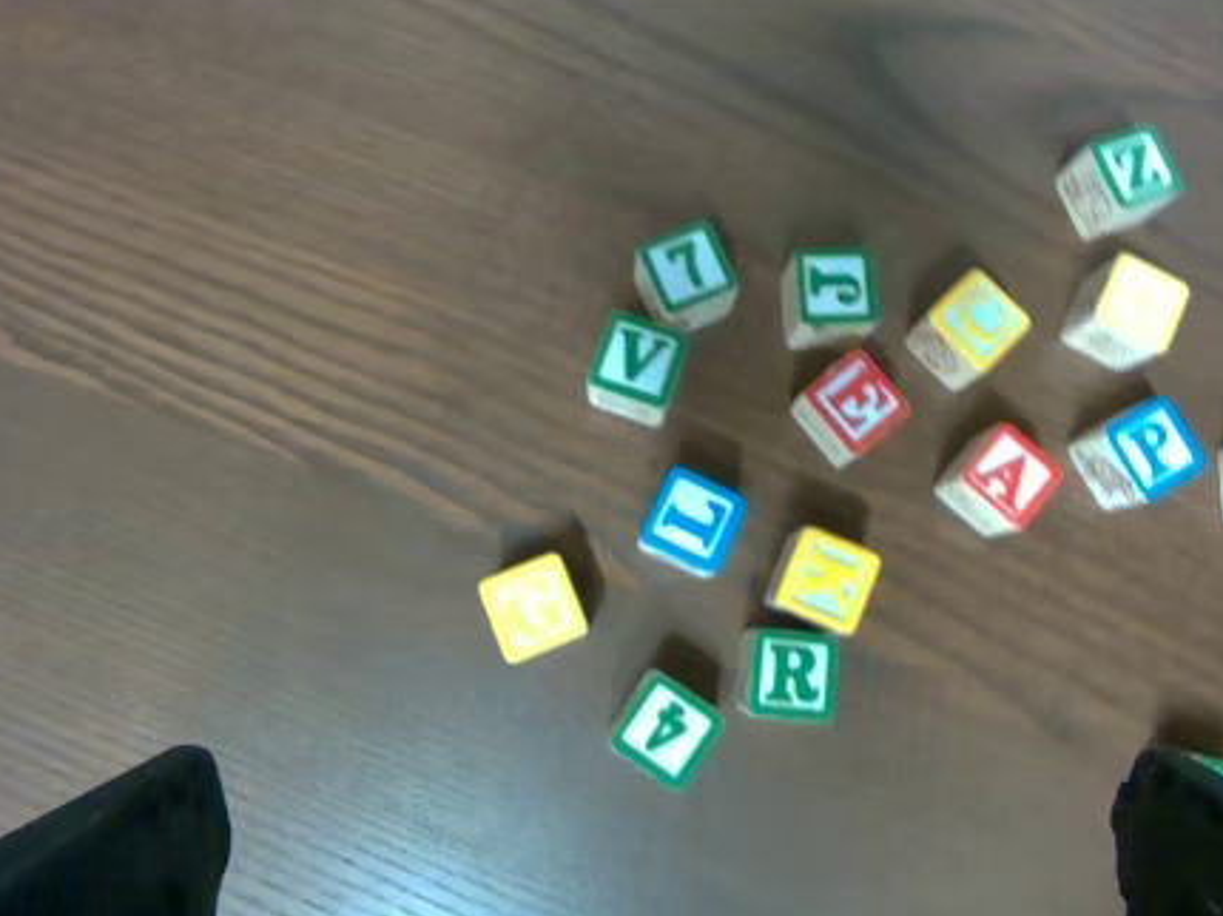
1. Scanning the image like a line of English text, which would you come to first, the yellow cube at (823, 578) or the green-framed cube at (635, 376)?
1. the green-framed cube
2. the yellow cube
1. the green-framed cube
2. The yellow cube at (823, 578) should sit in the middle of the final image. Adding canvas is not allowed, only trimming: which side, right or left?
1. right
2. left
2. left
